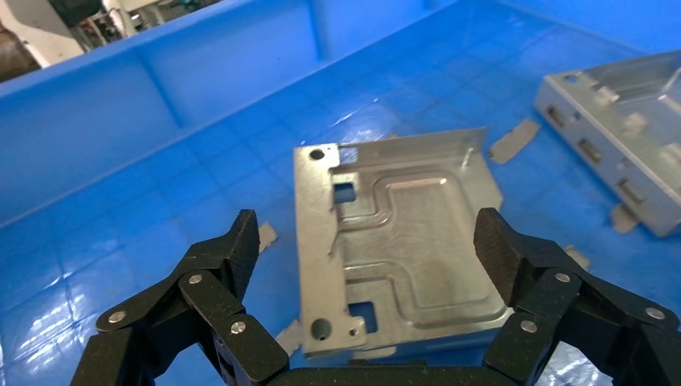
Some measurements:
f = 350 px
The surface at 2,182 and the surface at 507,121: distance? 19.9 inches
What's the distance from my viewpoint to the surface at 477,108? 15.3 inches
How far away from the viewer does the surface at 507,121 sit? 14.8 inches
What's the z-distance of the surface at 2,182 from the camera? 12.8 inches
